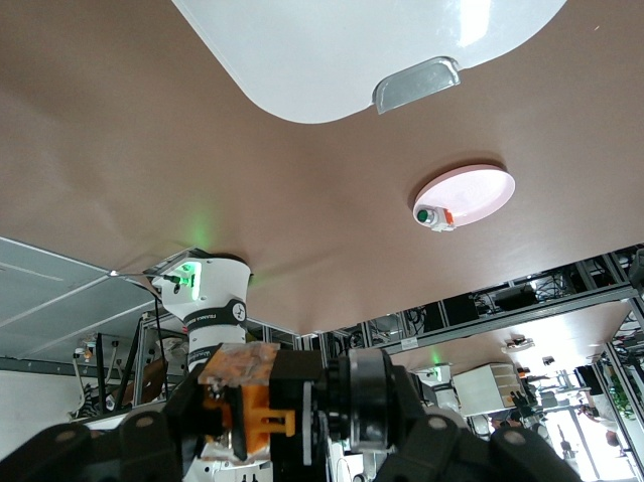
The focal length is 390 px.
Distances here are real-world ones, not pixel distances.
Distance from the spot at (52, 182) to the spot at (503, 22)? roughly 58.6 centimetres
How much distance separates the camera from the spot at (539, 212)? Approximately 82.0 centimetres.
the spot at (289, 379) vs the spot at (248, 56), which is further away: The spot at (248, 56), I'd say.
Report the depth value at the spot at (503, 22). About 25.9 centimetres from the camera.
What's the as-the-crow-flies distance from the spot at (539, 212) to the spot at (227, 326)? ~68.9 centimetres
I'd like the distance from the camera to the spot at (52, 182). It's about 55.3 centimetres away.
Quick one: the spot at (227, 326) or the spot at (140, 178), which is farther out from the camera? That's the spot at (227, 326).
